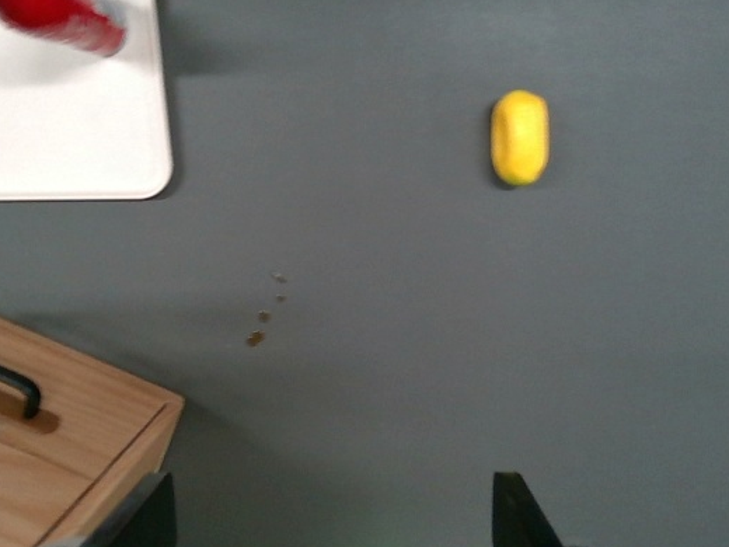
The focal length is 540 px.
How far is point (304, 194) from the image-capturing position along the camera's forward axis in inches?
21.36

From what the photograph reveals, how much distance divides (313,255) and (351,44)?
8.05 inches

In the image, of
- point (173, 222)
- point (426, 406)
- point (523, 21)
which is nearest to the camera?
point (523, 21)

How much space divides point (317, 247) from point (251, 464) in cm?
27.3

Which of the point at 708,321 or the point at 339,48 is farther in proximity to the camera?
the point at 708,321

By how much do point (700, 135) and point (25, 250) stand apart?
2.257ft

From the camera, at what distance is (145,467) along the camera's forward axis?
0.529 m

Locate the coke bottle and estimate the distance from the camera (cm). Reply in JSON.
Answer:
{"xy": [39, 3], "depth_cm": 39.4}

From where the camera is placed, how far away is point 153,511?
124 millimetres

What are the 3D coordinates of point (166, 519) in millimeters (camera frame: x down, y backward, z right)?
(62, -133, -50)

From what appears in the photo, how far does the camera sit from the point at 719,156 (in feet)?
1.704

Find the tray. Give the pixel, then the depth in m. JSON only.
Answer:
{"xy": [34, 129], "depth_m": 0.536}

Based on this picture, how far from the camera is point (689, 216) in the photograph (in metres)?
0.534

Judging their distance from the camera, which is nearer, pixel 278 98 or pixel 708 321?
pixel 278 98

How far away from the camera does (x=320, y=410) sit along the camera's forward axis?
0.601 metres

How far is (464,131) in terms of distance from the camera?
52.2 centimetres

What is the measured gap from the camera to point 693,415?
23.06 inches

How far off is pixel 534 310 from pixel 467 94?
22.7cm

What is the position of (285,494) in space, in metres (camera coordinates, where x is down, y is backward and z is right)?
(0.263, -0.630, -0.094)
